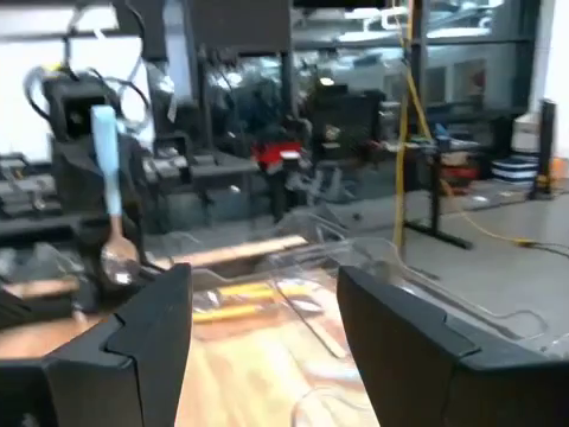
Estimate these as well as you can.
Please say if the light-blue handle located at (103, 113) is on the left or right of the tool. left
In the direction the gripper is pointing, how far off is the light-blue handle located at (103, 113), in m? ~0.246 m
